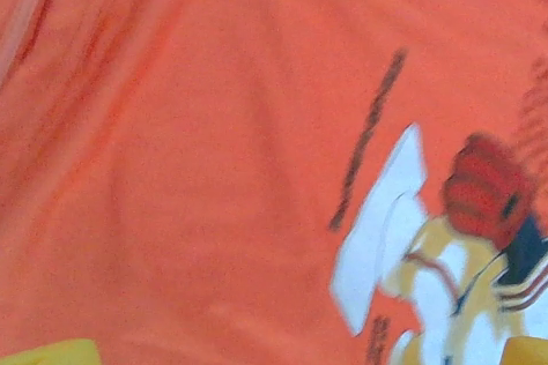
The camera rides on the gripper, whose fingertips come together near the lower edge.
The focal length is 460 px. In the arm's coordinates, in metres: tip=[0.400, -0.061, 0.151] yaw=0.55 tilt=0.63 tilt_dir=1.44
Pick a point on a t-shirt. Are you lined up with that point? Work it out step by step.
T-shirt: at (298, 159)
Spot straight below the gripper: (182, 273)
Gap right in the image ≈ 0.058 m
Gap up in the image ≈ 0.053 m
Image right, in the arm's axes = (cos(yaw), sin(yaw)) = (cos(0.55), sin(0.55)) = (0.853, 0.523)
Image up, in the arm's axes = (-sin(yaw), cos(yaw)) = (-0.523, 0.853)
Move = gap right × image right + gap up × image up = 0.058 × (0.853, 0.523) + 0.053 × (-0.523, 0.853) = (0.022, 0.076) m
Target = tip + move = (0.400, -0.061) + (0.022, 0.076) = (0.422, 0.015) m
Length of the move = √(0.022² + 0.076²) = 0.079 m
Lined up (within 0.02 m)? 0.079 ≥ 0.02, so no
